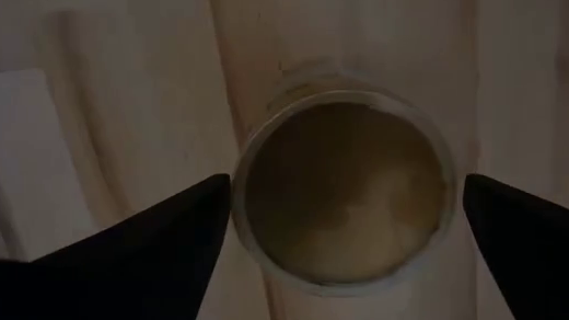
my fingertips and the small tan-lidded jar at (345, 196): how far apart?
0.012 m

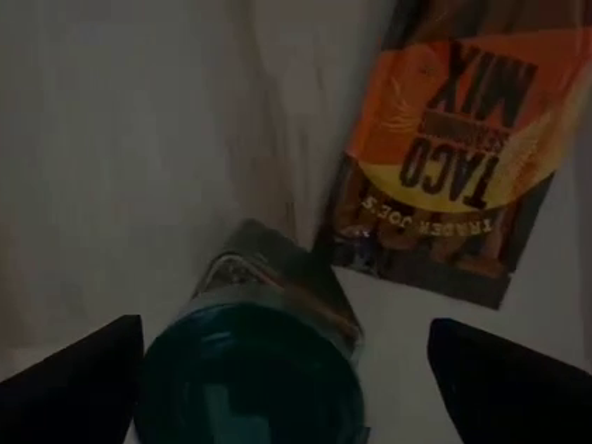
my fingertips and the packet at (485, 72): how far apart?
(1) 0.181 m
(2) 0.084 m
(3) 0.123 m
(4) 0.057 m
(3)

